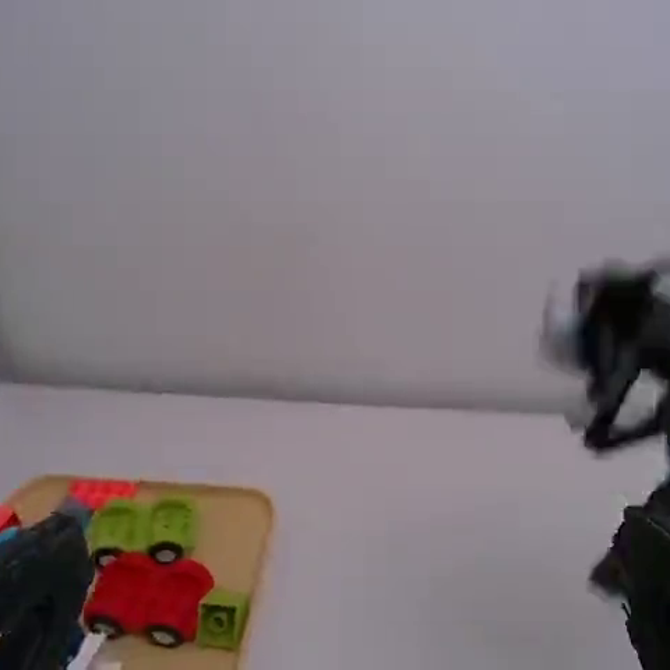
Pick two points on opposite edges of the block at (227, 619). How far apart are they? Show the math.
Actual size ≈ 3.7 cm
Opposite edges: (199, 616), (244, 621)
Size in pixels = √((244 − 199)² + (621 − 616)²) = 45 px
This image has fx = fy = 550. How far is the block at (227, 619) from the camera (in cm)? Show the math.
Depth = focal length × actual size / size in pixels = 550 × 3.7 / 45 = 45.2 cm
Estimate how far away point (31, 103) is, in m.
0.53
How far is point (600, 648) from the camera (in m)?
0.43
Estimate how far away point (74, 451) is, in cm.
60.6
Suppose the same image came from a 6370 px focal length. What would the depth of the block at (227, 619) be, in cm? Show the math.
Depth = focal length × actual size / size in pixels = 6370 × 3.7 / 45 = 523.8 cm
